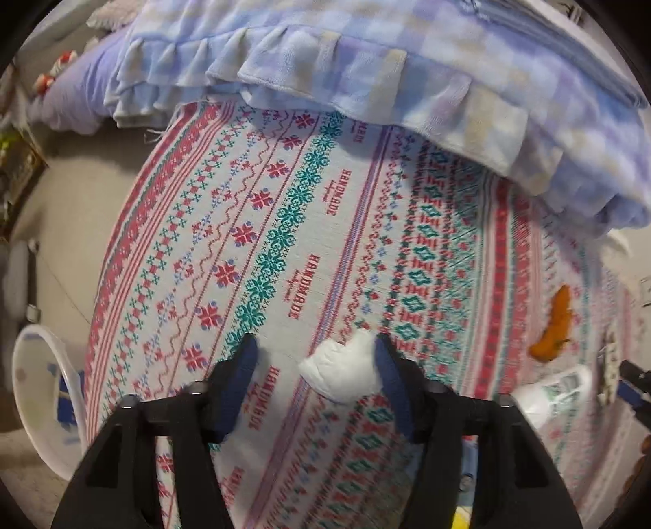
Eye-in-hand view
Looking through the camera, the patterned woven rug near x=285, y=228 is about 15 centimeters away.
The estimated depth of point x=261, y=193 from the camera is 16 centimeters.
The distance of the patterned woven rug near x=285, y=228 from point x=497, y=210 is about 17 centimeters.
Looking at point x=151, y=170 and point x=246, y=315, the camera sits closer to point x=246, y=315.
From the camera's viewpoint, the farther of point x=215, y=93 and point x=276, y=480 is point x=215, y=93.
From where the picture was taken, point x=497, y=210 is about 16 centimeters away.
